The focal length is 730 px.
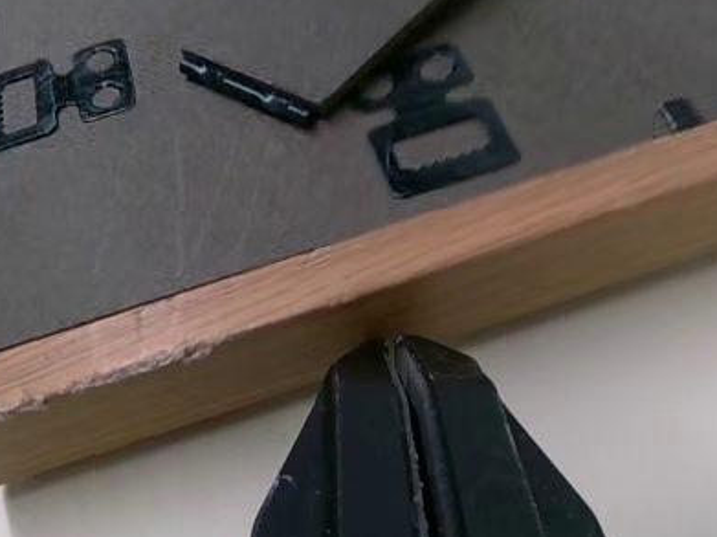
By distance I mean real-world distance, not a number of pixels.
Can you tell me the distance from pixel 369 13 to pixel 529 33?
2.7 centimetres

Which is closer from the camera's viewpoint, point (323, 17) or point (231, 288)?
point (231, 288)

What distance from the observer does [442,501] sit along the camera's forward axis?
6.4cm

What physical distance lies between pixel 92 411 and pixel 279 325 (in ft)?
0.091

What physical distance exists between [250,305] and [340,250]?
0.015 meters

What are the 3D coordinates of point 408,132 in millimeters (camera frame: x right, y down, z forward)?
(7, -21, 112)

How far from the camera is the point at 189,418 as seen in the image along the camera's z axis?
10.2 cm

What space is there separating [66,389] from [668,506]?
84 mm

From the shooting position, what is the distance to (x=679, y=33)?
0.118 meters

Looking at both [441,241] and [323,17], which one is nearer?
[441,241]

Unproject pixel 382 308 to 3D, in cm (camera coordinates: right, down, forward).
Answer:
(0.3, 0.5, 9.7)

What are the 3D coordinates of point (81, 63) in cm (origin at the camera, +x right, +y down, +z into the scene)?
(-5.1, -3.8, 13.1)

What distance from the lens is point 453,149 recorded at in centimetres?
10.9

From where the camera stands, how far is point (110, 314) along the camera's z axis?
3.74 inches

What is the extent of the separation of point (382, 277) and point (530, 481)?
0.035m

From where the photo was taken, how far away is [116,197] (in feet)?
0.359

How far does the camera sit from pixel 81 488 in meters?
0.110

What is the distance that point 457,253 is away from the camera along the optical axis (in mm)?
95

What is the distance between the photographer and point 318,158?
0.110m

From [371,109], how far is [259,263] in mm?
34
